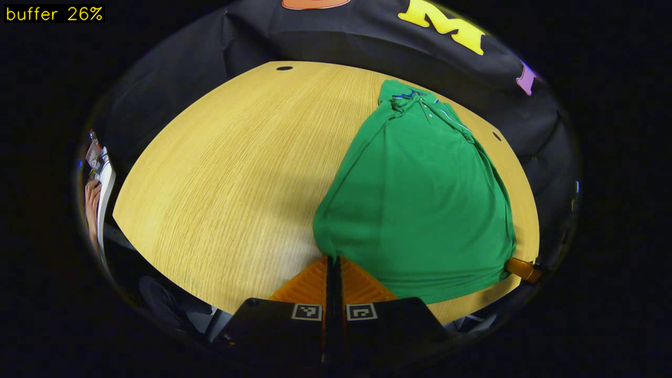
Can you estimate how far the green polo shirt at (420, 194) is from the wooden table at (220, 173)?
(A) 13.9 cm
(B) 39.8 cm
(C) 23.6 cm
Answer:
C
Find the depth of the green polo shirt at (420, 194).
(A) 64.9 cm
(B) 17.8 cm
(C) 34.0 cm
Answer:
B
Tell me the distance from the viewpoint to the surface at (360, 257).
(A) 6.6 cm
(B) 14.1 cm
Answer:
B
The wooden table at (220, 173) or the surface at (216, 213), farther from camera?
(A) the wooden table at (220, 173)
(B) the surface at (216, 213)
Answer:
A
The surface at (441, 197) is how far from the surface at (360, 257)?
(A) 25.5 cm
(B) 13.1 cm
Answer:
B
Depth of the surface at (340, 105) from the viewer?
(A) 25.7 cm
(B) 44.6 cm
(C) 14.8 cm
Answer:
A
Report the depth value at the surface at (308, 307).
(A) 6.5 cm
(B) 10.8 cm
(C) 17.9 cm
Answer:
A
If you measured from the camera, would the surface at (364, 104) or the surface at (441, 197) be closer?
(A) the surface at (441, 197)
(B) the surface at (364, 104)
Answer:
A
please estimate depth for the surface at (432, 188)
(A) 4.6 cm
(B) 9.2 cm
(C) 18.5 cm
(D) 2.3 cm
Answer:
C
